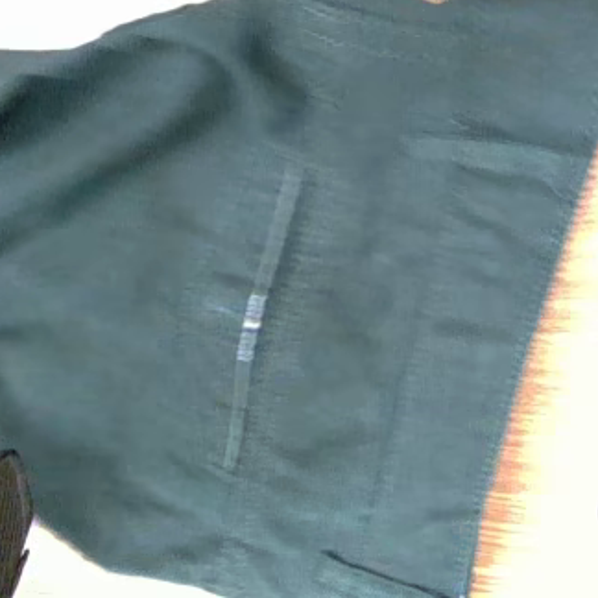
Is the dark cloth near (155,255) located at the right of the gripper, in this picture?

No

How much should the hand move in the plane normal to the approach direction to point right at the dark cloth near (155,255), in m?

Left by 0.078 m, down by 0.036 m

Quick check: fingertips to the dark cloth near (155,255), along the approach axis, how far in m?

0.171 m

